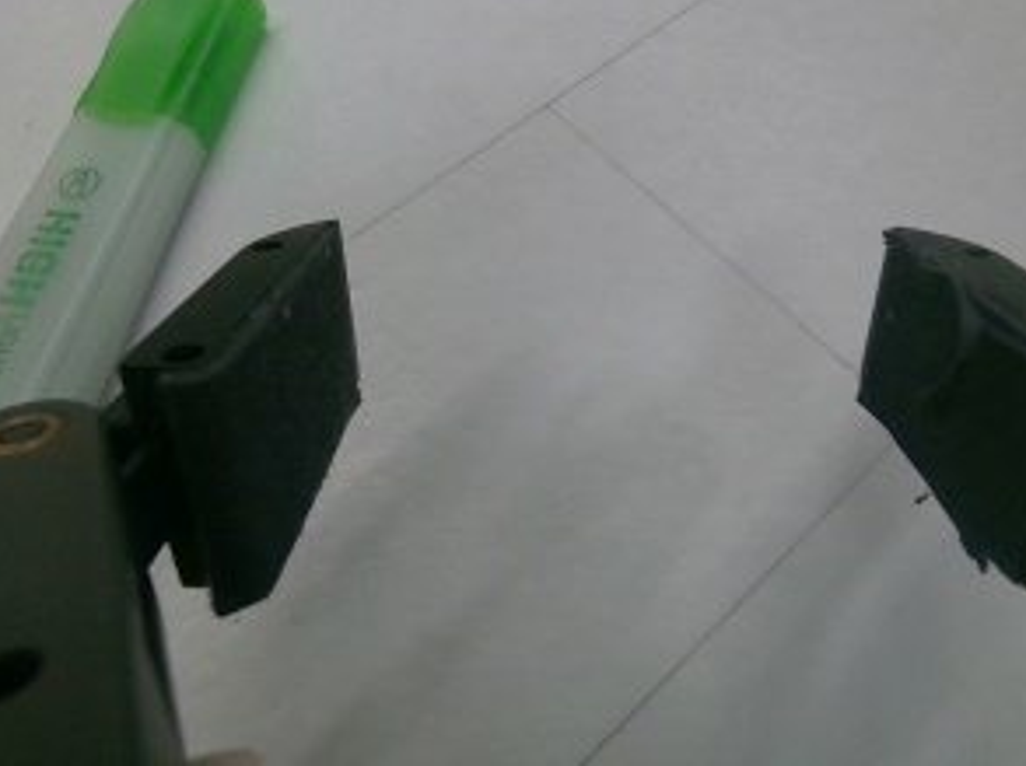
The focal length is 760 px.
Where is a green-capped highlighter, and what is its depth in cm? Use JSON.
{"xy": [43, 323], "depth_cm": 12.0}
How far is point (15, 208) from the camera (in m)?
0.147
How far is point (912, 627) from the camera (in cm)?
11.3
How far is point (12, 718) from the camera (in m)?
0.046
